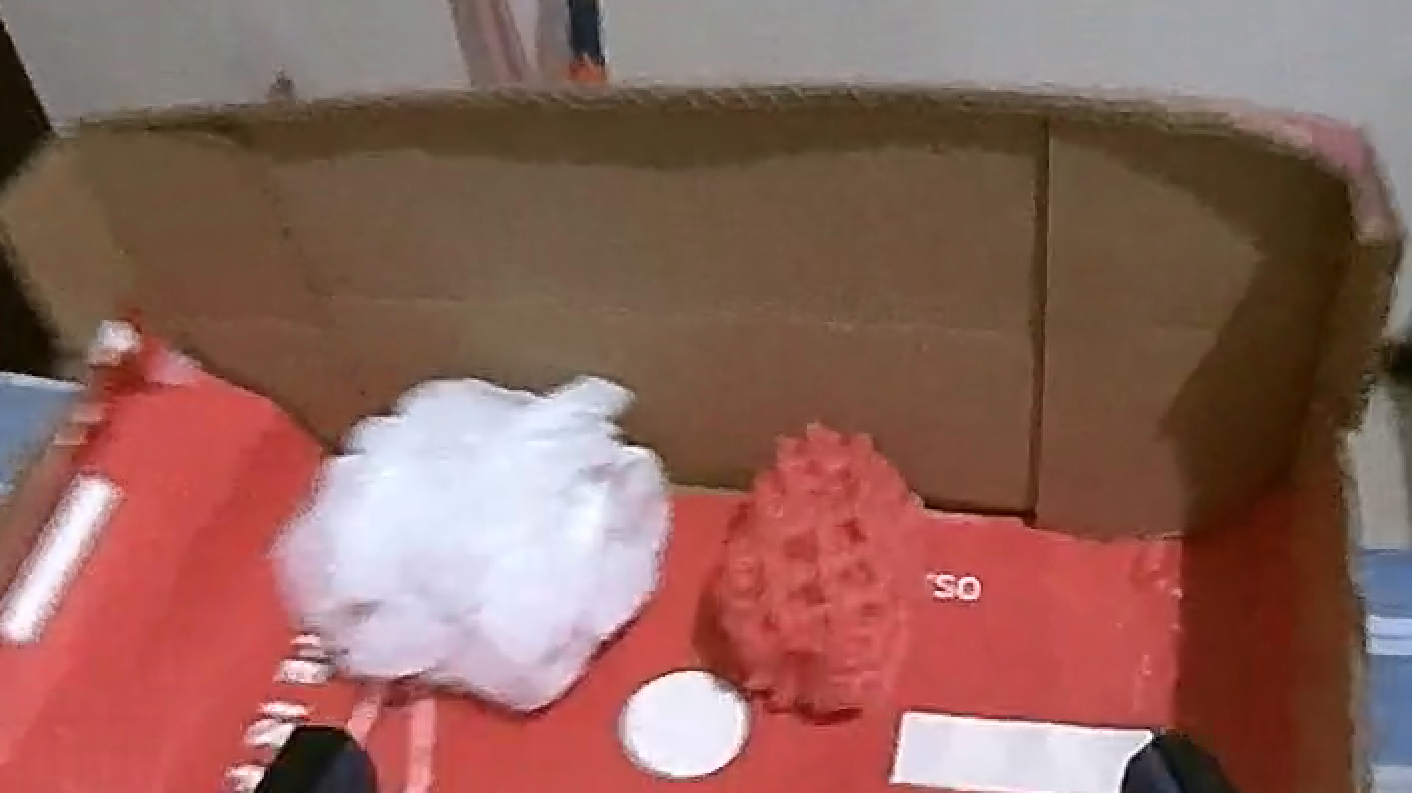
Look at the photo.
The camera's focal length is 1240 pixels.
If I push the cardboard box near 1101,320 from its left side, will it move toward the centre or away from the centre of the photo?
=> away from the centre
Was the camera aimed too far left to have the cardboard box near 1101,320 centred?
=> yes
